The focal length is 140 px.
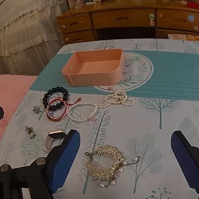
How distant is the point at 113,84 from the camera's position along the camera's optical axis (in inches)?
18.17

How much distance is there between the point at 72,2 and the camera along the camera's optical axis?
1397 millimetres

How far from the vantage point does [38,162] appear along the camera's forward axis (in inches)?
3.14

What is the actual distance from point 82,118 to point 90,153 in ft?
0.374

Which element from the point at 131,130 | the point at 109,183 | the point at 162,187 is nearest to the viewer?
the point at 162,187

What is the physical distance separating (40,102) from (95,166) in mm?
324

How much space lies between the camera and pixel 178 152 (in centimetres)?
9.1

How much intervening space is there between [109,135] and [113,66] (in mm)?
283

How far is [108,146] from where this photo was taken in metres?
0.319

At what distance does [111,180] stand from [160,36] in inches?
47.39

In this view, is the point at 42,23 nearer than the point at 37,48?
Yes

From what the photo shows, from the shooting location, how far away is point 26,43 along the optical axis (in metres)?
1.519

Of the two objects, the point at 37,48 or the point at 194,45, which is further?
the point at 37,48

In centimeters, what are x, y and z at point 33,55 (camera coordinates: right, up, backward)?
(-86.7, 54.9, -162.1)

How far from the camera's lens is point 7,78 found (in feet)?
3.497

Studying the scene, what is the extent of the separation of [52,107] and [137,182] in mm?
330

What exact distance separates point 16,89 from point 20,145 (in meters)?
0.650

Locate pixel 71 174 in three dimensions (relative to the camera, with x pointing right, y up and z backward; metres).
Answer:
(-0.071, -0.175, -0.295)

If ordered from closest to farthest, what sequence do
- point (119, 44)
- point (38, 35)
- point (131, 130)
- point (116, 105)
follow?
point (131, 130) < point (116, 105) < point (119, 44) < point (38, 35)

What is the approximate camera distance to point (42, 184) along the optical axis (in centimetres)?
6.3

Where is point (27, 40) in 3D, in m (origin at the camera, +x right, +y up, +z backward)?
(-0.919, 0.702, -1.481)

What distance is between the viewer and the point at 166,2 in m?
0.960
